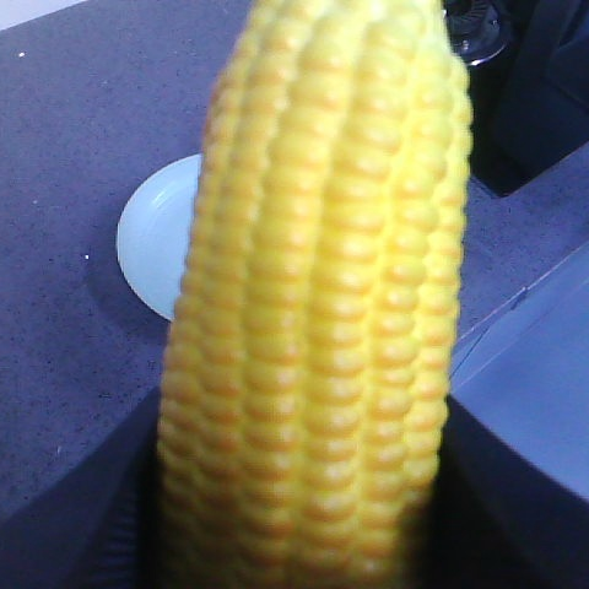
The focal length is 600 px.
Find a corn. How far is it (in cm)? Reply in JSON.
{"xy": [302, 411], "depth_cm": 8.3}
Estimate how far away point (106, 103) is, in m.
0.66
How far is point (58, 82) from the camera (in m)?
0.67
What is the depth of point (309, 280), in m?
0.08
